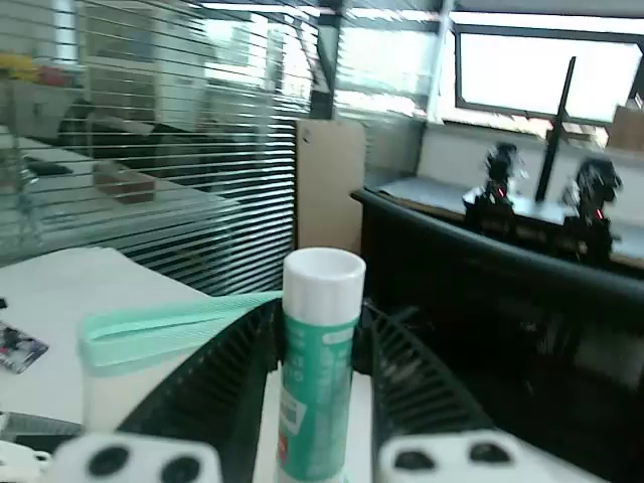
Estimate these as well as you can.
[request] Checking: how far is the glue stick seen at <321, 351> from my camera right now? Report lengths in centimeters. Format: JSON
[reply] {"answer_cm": 12.3}
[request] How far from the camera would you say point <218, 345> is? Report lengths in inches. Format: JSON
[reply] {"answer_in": 4.3}
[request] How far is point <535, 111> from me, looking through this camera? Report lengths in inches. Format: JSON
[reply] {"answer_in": 70.6}
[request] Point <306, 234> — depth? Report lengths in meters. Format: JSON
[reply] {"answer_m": 1.169}
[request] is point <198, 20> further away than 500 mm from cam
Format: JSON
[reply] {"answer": true}
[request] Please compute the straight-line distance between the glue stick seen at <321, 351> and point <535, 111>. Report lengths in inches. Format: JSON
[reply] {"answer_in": 76.2}
